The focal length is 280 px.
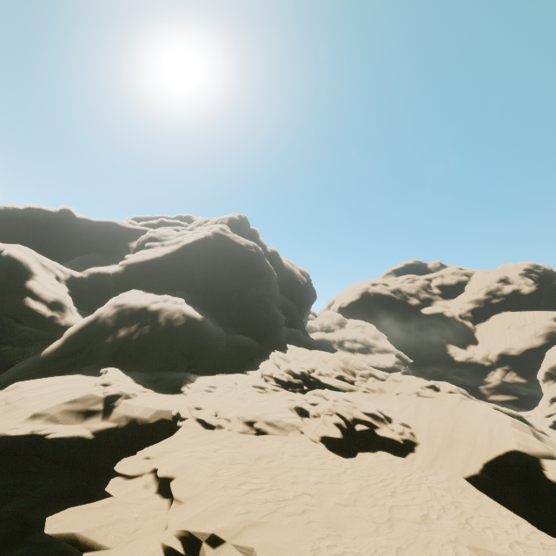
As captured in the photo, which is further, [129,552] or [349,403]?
[349,403]

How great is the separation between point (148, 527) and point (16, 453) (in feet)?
40.2

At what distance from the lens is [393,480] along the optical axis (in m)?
8.36

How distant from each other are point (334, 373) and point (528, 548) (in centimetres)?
1481

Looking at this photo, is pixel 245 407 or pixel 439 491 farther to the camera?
pixel 245 407

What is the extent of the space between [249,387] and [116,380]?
28.2 feet

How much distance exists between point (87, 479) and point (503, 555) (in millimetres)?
17062

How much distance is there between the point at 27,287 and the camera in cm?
2247

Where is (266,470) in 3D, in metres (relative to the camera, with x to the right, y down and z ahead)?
(-0.36, 5.91, 8.53)

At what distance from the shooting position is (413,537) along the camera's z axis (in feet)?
17.9

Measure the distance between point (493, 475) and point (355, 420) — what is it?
5250 millimetres

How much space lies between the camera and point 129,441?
47.1 feet

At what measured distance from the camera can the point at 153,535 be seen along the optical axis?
563 cm

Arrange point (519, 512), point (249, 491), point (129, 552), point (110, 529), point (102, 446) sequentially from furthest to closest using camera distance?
point (102, 446) > point (519, 512) > point (249, 491) > point (110, 529) > point (129, 552)

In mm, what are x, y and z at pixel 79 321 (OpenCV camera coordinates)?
(-17773, 3850, 24891)

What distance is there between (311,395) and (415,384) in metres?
6.56

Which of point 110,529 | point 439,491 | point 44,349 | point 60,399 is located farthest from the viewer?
point 44,349

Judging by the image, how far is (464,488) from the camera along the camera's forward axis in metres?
8.33

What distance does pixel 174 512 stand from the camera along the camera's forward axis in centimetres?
617

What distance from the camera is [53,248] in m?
43.9

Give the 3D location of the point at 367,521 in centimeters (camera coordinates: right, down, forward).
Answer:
(192, 526, 600)

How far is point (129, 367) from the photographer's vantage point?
21875 millimetres
